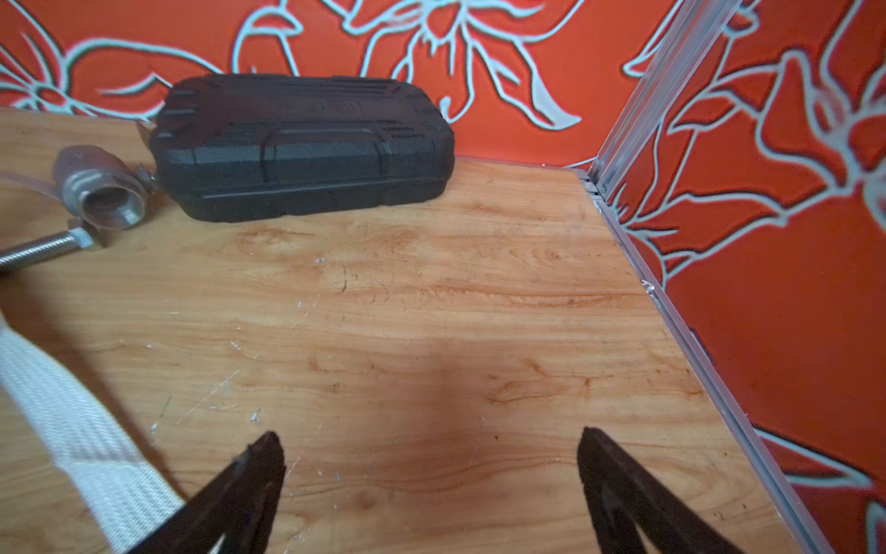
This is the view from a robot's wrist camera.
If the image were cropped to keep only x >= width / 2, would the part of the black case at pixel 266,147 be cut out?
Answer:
yes
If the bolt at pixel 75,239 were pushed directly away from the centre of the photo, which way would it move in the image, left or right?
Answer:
left
